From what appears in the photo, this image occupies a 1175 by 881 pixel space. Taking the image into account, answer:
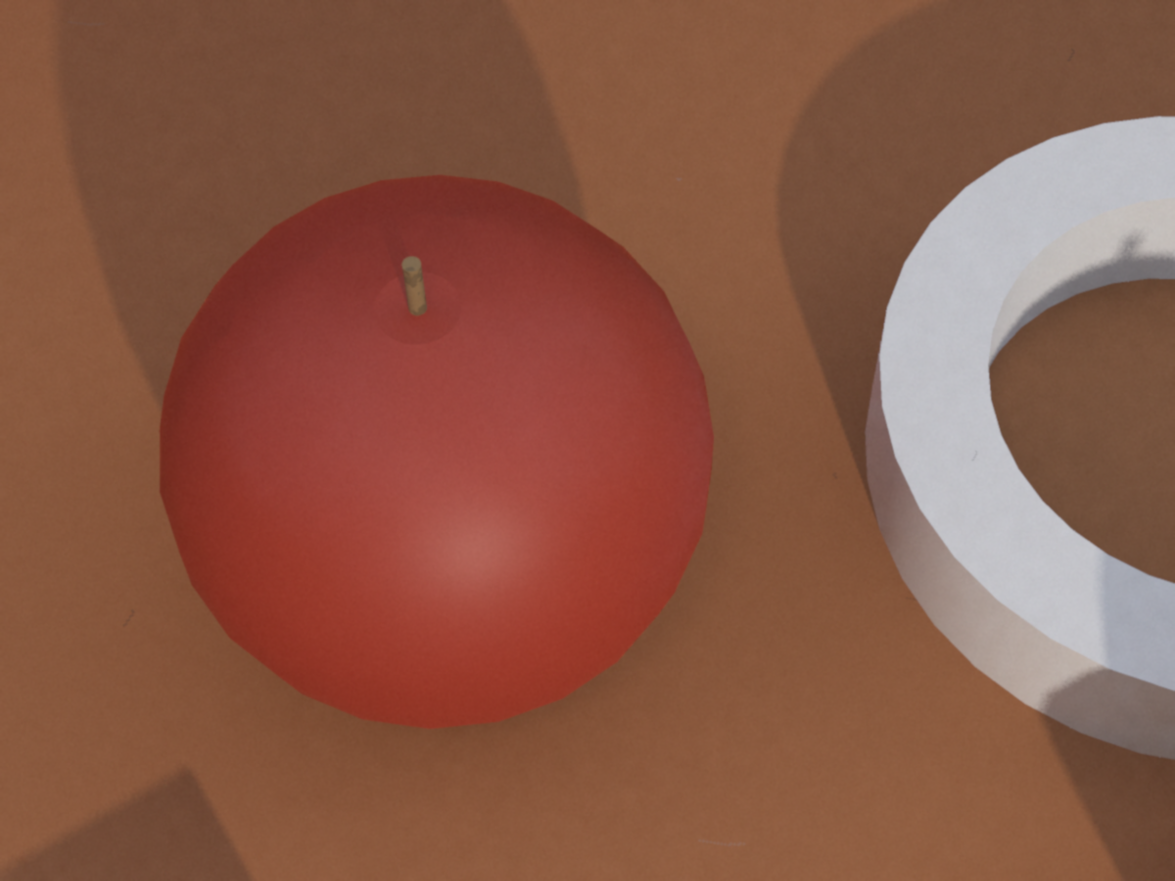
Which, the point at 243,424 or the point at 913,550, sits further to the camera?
the point at 913,550

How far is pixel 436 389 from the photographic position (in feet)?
0.94

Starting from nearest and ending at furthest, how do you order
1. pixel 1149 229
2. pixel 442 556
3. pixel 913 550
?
pixel 442 556 → pixel 913 550 → pixel 1149 229

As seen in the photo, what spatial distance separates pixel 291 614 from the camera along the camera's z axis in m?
0.29

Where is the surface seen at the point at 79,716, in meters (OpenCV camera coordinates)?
(-0.081, 0.044, 0.343)

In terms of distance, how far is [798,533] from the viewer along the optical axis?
0.36m

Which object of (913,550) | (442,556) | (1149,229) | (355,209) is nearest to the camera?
(442,556)

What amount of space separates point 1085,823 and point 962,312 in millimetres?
84

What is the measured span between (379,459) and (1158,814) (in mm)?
138

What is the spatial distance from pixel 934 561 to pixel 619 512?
0.07 metres

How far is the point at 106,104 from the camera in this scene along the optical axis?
1.338 ft

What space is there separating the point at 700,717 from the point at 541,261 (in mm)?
85

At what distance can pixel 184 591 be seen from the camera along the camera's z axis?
35.4 cm

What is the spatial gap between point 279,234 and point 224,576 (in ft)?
0.17

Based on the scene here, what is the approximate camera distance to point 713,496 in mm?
362

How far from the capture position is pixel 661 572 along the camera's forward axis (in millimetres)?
305

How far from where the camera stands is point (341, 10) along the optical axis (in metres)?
0.42

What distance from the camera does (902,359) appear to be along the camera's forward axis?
34.7cm

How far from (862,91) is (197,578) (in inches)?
6.72

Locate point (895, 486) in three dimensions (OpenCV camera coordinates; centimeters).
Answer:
(4.9, 0.7, 34.2)

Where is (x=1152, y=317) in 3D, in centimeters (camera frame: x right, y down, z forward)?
(10.0, -2.2, 38.0)

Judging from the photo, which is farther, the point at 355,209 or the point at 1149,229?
the point at 1149,229
